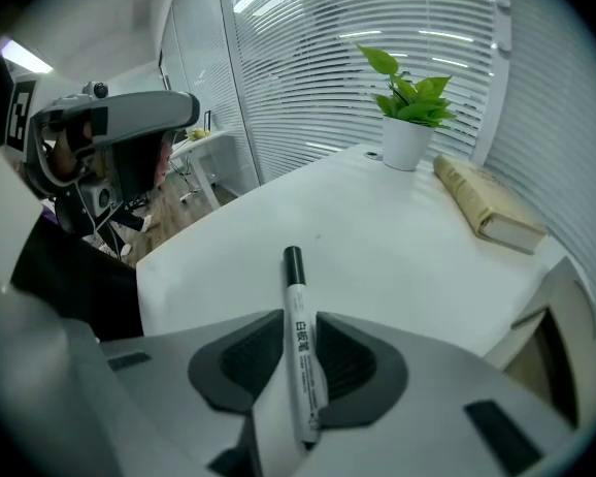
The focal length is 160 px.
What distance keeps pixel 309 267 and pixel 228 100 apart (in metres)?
1.12

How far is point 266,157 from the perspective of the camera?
0.85 metres

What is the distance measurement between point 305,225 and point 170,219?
1.88m

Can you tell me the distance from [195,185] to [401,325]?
2.31m

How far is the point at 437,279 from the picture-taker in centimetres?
11.5

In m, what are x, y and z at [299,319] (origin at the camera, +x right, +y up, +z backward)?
(0.001, -0.062, -0.112)

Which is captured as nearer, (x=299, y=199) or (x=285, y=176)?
(x=299, y=199)

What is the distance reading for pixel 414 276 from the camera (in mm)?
122

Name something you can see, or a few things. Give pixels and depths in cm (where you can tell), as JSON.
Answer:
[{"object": "book", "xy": [490, 207]}, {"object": "whiteboard marker", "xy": [301, 351], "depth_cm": 10.0}, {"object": "potted plant", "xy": [408, 114], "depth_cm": 18.3}, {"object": "table", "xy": [394, 244], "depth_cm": 15.0}, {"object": "box", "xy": [558, 336]}]

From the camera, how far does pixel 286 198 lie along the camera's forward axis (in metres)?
0.23

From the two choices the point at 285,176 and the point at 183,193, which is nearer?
the point at 285,176

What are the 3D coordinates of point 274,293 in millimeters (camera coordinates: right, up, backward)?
(-20, -48, -130)

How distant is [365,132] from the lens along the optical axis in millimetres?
399

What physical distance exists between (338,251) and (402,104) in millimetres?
304

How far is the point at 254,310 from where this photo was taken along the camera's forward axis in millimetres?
121

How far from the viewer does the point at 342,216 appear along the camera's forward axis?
0.19 metres

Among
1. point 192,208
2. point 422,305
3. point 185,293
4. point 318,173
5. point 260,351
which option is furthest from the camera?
point 192,208

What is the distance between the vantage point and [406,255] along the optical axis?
0.14 meters
